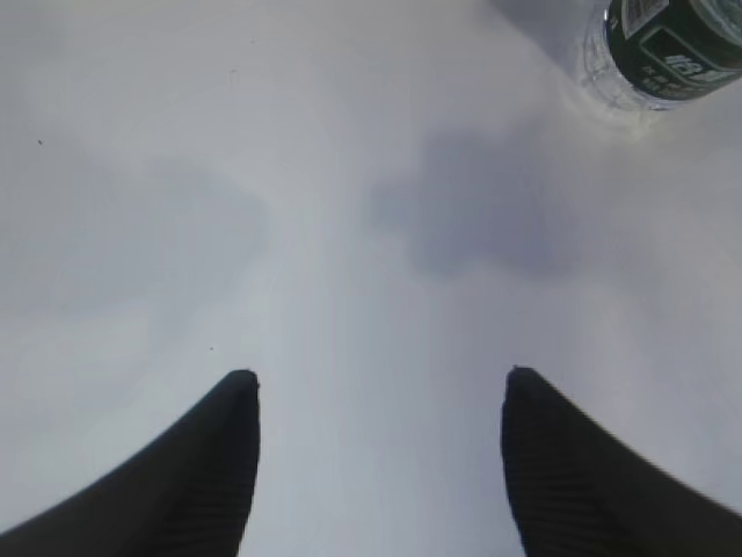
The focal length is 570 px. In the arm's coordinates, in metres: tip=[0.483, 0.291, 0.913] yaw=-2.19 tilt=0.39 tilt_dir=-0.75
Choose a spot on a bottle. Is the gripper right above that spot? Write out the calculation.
Bottle: at (670, 48)
Going straight down, the gripper lands at: (360, 335)
Offset right in the image ≈ 0.106 m
Offset up in the image ≈ 0.110 m
Image right, in the arm's axes = (cos(yaw), sin(yaw)) = (cos(-2.19), sin(-2.19)) = (-0.580, -0.814)
Image up, in the arm's axes = (-sin(yaw), cos(yaw)) = (0.814, -0.580)
Move = offset right × image right + offset up × image up = 0.106 × (-0.580, -0.814) + 0.110 × (0.814, -0.580) = (0.028, -0.150) m
Goal = tip + move = (0.483, 0.291) + (0.028, -0.150) = (0.511, 0.141) m
Distance to move = √(0.028² + (-0.150)²) = 0.153 m
Lined up (within 0.02 m)? 0.153 ≥ 0.02, so no
